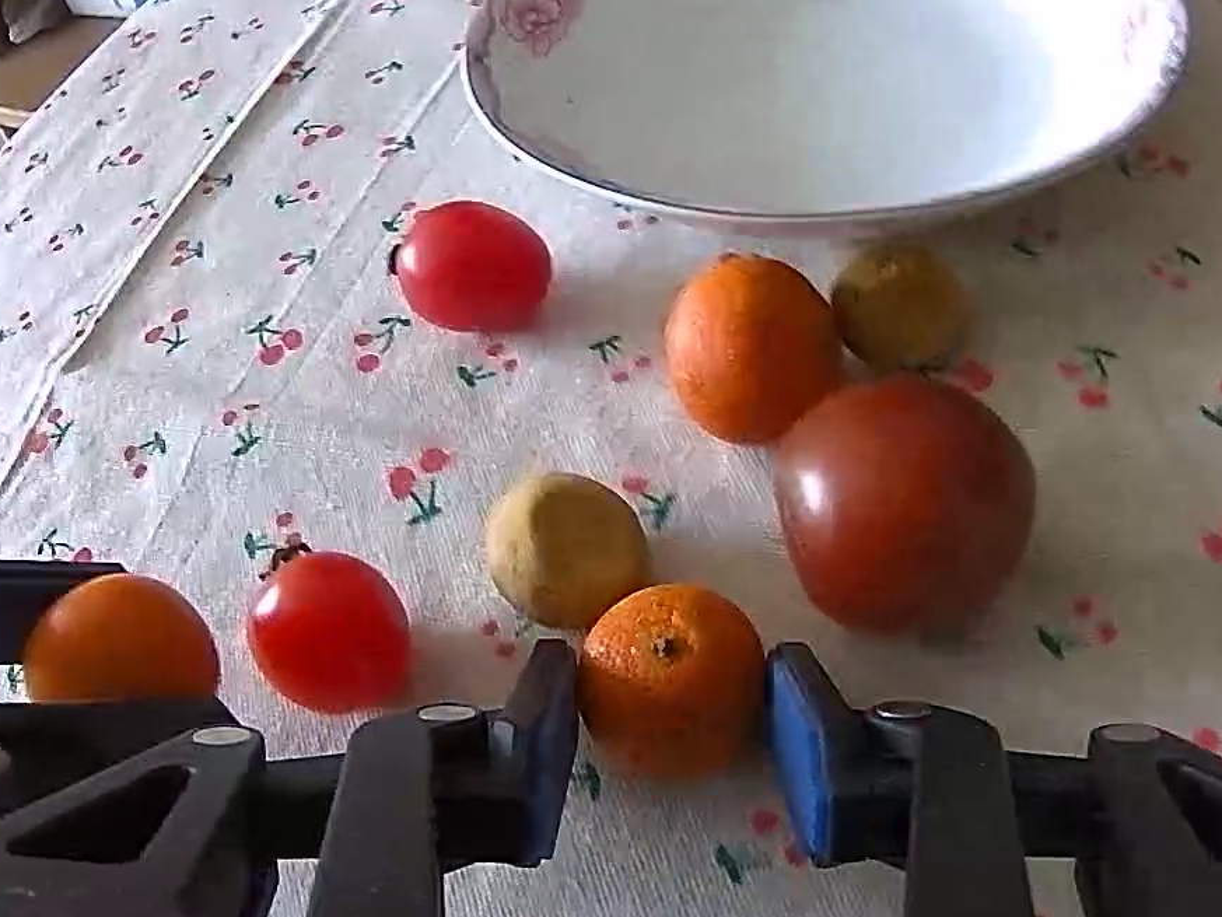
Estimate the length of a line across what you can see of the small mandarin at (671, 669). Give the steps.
Real span ≈ 2.7 cm
Endpoints: (671, 584), (671, 783)
Span in pixels = 783 - 584 = 199 px
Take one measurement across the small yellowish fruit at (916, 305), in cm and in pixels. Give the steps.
Real span ≈ 2.6 cm
Endpoints: (837, 325), (965, 293)
Span in pixels = √((965 - 837)² + (325 - 293)²) = 132 px
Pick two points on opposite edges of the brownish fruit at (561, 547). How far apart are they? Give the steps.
Real span ≈ 2.7 cm
Endpoints: (498, 594), (626, 501)
Span in pixels = √((626 - 498)² + (594 - 501)²) = 158 px
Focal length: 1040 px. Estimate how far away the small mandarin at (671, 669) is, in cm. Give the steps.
Depth = focal length · real span / span in pixels = 1040 · 2.7 / 199 = 14.1 cm
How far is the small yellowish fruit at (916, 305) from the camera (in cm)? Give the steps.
Depth = focal length · real span / span in pixels = 1040 · 2.6 / 132 = 20.5 cm
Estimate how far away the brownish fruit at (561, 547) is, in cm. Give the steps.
Depth = focal length · real span / span in pixels = 1040 · 2.7 / 158 = 17.8 cm
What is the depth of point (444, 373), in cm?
22.8
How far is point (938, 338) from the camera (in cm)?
19.8
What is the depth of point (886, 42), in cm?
26.8
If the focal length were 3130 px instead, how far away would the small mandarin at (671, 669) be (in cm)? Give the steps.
Depth = focal length · real span / span in pixels = 3130 · 2.7 / 199 = 42.5 cm
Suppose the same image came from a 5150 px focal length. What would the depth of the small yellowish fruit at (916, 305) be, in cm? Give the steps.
Depth = focal length · real span / span in pixels = 5150 · 2.6 / 132 = 101.4 cm
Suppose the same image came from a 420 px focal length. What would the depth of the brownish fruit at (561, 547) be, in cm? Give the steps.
Depth = focal length · real span / span in pixels = 420 · 2.7 / 158 = 7.2 cm
